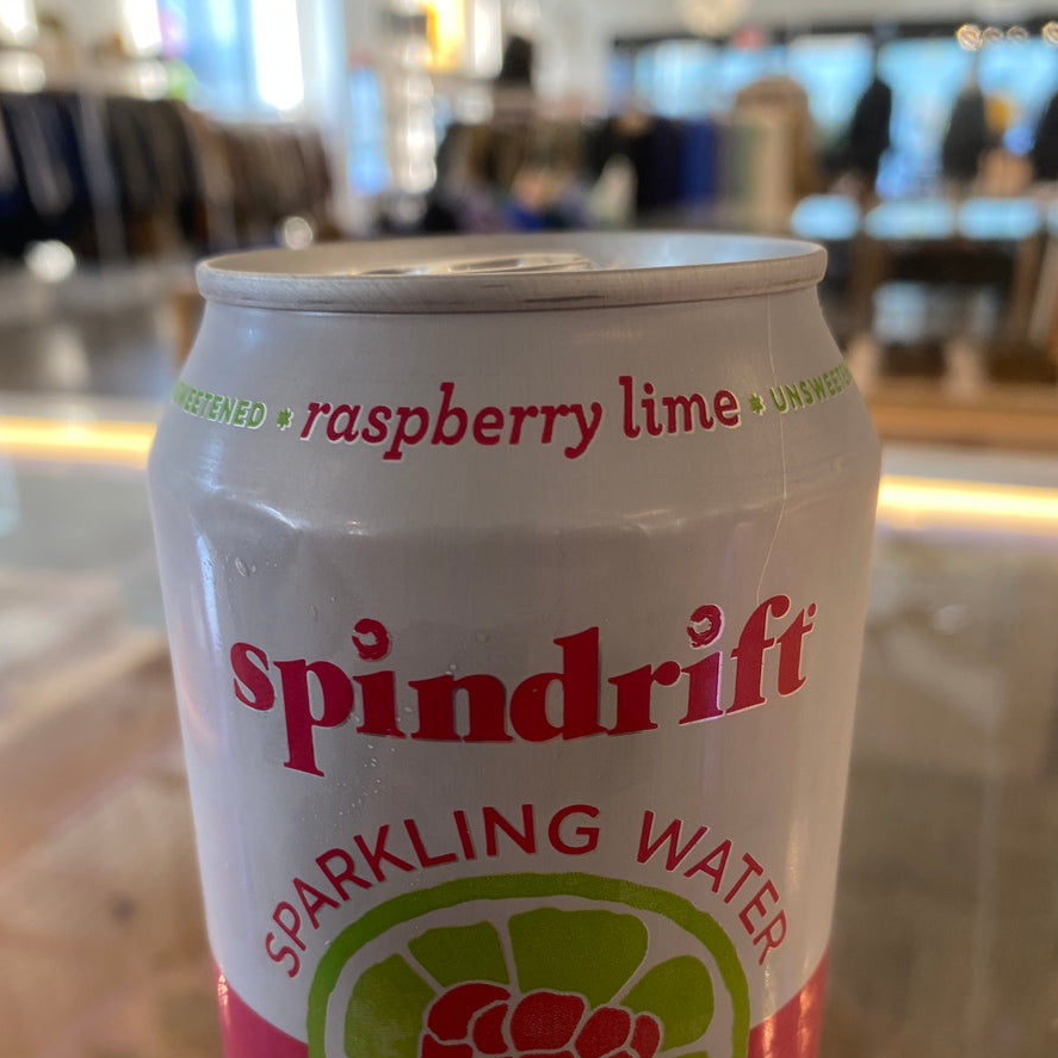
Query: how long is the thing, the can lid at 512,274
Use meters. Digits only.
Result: 0.057
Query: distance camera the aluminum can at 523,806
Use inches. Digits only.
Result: 6.1
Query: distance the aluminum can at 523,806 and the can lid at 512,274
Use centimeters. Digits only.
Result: 4.7
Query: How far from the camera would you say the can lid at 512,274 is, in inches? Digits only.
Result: 5.8
